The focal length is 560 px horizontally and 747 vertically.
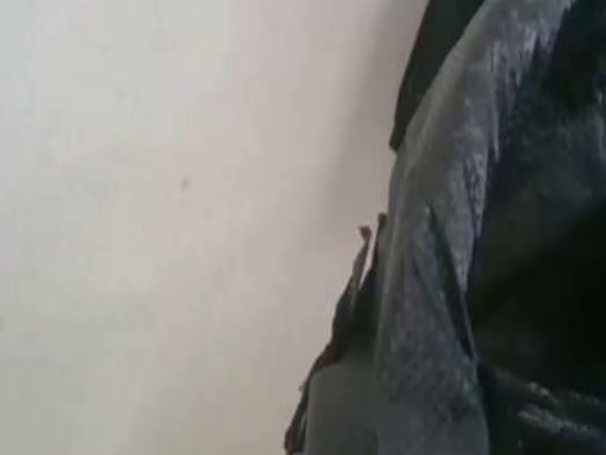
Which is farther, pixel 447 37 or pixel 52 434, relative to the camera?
pixel 52 434

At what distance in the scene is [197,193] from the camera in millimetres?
405

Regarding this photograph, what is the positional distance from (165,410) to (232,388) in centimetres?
5.7

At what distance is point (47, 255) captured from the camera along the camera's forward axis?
1.376ft

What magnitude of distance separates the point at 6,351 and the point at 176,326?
0.131 metres

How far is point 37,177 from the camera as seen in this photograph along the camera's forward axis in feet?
1.318

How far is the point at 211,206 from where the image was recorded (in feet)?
1.337

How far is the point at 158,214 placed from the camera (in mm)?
410

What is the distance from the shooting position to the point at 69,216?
0.410 meters

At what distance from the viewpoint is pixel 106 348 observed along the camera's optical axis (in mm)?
442

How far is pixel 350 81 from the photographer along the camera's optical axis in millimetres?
377

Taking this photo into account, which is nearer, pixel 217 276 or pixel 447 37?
pixel 447 37

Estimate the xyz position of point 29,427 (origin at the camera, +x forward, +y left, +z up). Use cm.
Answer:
(45.9, 21.9, -12.2)

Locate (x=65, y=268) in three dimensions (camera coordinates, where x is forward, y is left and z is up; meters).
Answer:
(0.422, 0.171, -0.024)

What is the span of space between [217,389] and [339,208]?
0.152 meters

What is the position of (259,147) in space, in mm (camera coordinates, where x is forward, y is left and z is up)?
(393, 28, 40)

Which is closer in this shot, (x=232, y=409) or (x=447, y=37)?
(x=447, y=37)

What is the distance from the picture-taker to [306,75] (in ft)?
1.237

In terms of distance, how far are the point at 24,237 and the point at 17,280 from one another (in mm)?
28

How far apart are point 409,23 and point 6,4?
0.245 metres

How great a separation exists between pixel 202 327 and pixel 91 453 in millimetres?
132
